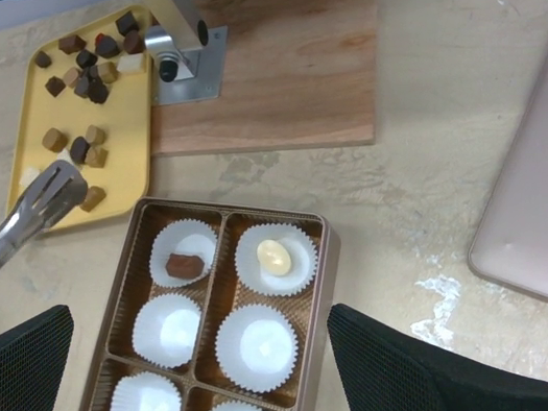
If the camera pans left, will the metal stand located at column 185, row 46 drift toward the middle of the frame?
Yes
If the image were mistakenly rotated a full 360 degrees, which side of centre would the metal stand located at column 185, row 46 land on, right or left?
Left
